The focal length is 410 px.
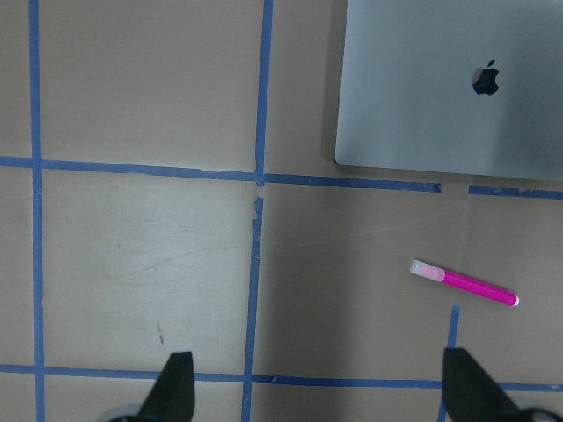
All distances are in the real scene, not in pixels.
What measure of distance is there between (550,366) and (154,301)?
0.487 metres

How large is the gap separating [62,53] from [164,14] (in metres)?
0.114

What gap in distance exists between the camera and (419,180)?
46.0 centimetres

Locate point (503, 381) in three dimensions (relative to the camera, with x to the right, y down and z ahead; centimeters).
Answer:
(27.1, 20.8, 50.2)

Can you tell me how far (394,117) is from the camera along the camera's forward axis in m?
0.439

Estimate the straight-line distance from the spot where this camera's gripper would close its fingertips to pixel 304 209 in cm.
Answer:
30.5

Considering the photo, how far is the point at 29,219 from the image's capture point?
447 mm

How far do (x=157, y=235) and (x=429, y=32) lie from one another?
1.198ft

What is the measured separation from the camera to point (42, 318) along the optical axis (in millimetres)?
465

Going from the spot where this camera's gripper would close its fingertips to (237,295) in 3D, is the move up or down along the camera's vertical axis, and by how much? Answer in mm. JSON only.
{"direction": "down", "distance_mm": 39}

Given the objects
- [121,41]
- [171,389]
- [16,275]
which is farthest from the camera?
[16,275]

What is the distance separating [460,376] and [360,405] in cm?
41.3

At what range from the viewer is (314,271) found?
0.470 meters

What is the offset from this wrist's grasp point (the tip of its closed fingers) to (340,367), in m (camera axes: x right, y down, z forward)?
(0.056, 0.129, 0.329)

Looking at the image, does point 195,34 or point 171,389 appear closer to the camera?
point 171,389

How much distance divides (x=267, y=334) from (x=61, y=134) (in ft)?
1.044

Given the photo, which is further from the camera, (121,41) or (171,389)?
(121,41)

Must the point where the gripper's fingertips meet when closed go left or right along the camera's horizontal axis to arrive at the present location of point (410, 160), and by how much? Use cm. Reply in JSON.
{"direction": "right", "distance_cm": 12.6}

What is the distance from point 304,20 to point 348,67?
67mm

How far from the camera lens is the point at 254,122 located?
0.442m

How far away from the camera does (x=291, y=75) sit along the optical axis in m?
0.436

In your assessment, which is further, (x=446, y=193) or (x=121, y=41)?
(x=446, y=193)

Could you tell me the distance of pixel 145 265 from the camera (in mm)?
461

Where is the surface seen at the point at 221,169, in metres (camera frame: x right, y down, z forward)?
(-0.069, -0.048, 0.448)

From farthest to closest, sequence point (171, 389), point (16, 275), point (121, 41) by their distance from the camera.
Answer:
point (16, 275)
point (121, 41)
point (171, 389)

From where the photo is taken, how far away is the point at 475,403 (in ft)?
0.392

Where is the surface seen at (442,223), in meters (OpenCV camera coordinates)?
(0.182, 0.013, 0.468)
